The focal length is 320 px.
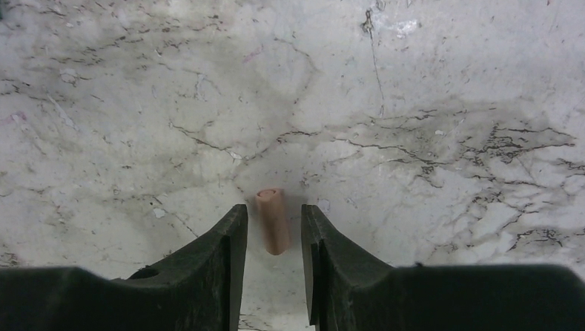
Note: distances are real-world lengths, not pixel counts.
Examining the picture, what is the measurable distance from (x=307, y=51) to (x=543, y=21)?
0.10 meters

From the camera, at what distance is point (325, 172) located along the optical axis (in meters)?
0.15

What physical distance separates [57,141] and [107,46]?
0.05 m

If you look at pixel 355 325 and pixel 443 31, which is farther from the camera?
pixel 443 31

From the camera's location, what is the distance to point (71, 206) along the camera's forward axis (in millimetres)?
161

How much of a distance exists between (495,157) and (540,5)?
0.06 meters

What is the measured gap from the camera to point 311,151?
0.494 ft

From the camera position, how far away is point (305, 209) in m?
0.14

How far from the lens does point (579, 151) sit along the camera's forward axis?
0.488ft

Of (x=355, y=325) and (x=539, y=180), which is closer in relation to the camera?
(x=355, y=325)

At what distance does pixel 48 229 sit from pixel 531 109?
24.3 centimetres

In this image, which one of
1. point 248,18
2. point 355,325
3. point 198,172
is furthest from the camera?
point 198,172

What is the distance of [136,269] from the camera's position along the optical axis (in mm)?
171

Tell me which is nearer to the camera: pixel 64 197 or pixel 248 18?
pixel 248 18

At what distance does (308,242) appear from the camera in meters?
0.11

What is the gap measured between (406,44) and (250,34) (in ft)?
0.22

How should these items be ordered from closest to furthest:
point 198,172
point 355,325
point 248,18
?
point 355,325 → point 248,18 → point 198,172

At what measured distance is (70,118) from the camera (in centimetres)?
14.8

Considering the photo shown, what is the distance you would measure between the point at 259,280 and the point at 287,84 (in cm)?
10.3

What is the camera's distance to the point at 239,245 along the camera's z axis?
117 mm

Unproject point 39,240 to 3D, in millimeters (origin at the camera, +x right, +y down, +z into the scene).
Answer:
(-134, 40, 167)

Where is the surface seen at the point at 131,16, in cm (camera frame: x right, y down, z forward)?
(-6.7, -6.2, 13.4)

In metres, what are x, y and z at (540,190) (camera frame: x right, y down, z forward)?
(0.120, 0.012, 0.155)
